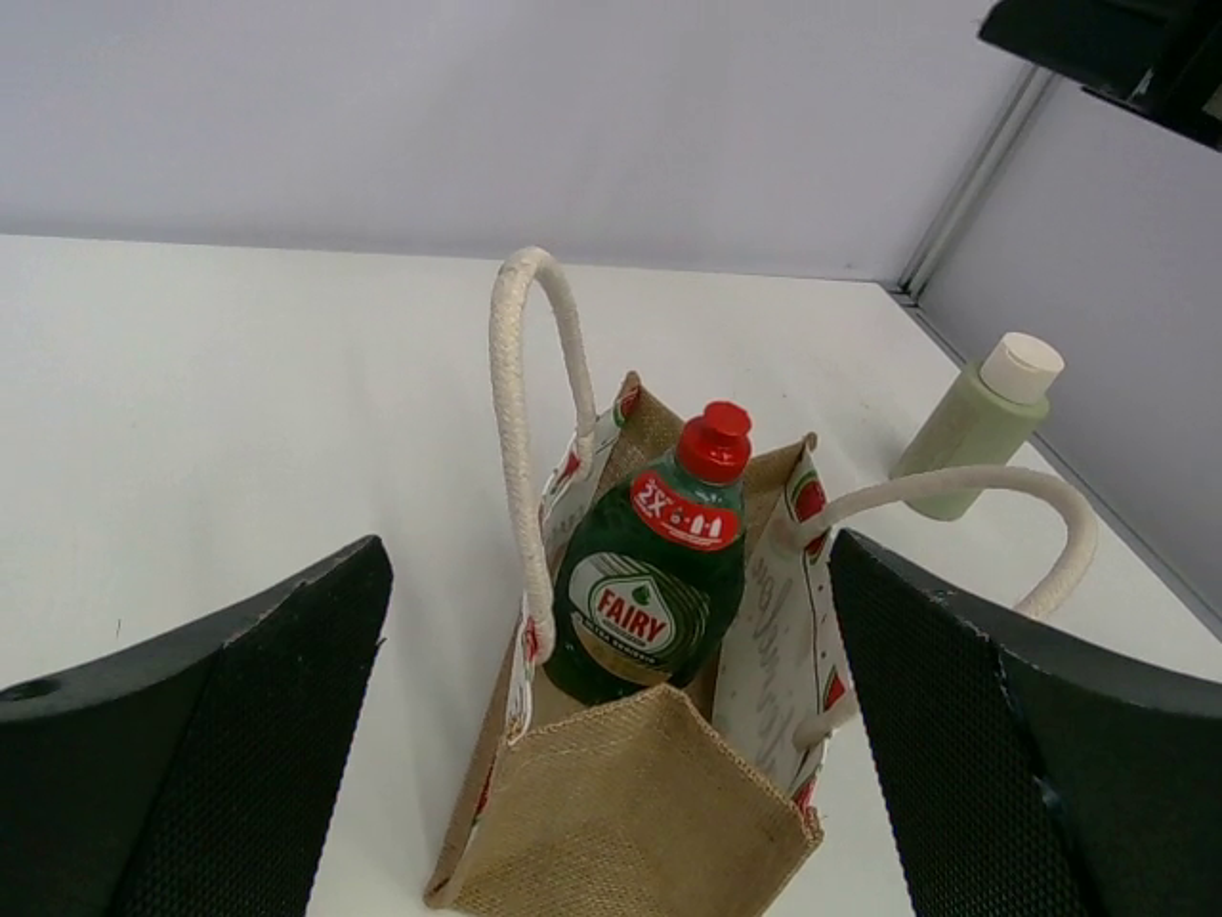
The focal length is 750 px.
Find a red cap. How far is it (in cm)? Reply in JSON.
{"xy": [715, 447], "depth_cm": 30.9}
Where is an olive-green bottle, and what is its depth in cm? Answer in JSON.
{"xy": [995, 405], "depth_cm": 55.0}
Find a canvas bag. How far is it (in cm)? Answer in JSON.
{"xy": [655, 803], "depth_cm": 27.7}
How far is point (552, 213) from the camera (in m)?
0.727
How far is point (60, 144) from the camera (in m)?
0.543
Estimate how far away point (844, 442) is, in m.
0.657
